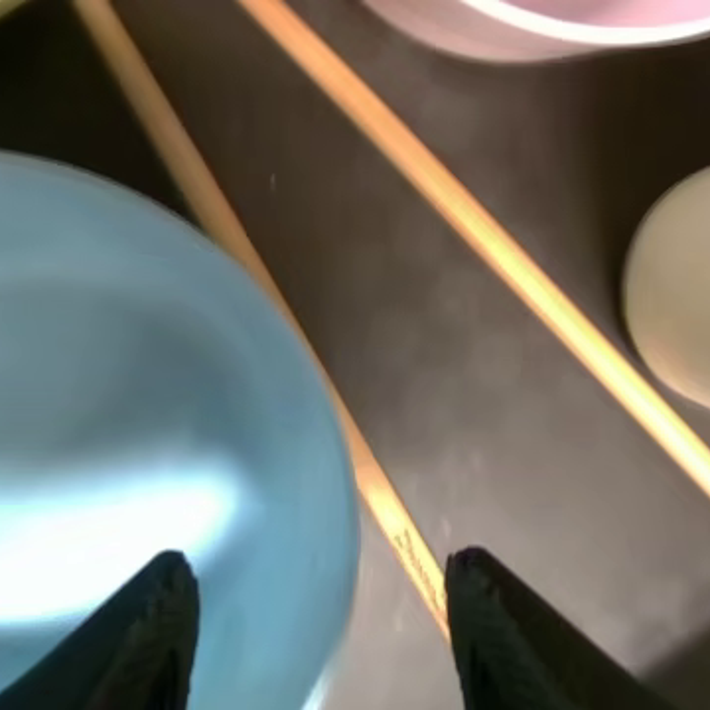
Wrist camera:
Move the jaws to point at the thin wooden chopstick at pixel 373,117: how far each way, in inches? Round it. Don't use digits.
right one inch, then up two inches
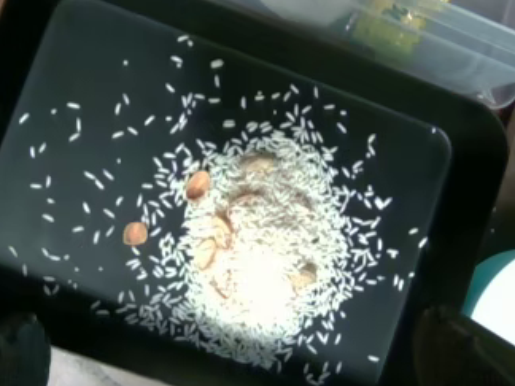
Move the jaws to point at the black tray at pixel 89,16: how far each way, in inches? Round it. Don't use digits.
left three inches, then up one inch
